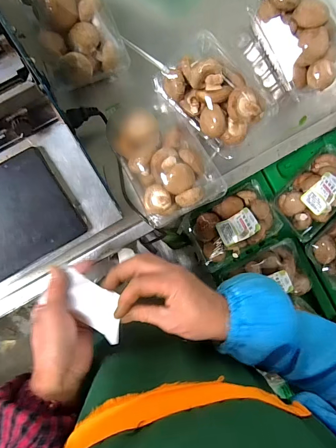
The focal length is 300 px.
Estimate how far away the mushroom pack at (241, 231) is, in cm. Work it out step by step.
Endpoints: (196, 251), (272, 206)
True size ≈ 18.0 cm
Size in the image = √((272 − 196)² + (251 − 206)²) = 88 px
Distance from the camera = focal length × true size ÷ size in the image = 300 × 18.0 ÷ 88 = 61.4 cm
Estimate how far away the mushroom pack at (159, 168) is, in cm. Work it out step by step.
Endpoints: (114, 110), (176, 220)
True size ≈ 19.0 cm
Size in the image = √((176 − 114)² + (220 − 110)²) = 126 px
Distance from the camera = focal length × true size ÷ size in the image = 300 × 19.0 ÷ 126 = 45.2 cm
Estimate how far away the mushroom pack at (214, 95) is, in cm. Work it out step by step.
Endpoints: (176, 58), (251, 139)
True size ≈ 17.6 cm
Size in the image = √((251 − 176)² + (139 − 58)²) = 110 px
Distance from the camera = focal length × true size ÷ size in the image = 300 × 17.6 ÷ 110 = 48.0 cm
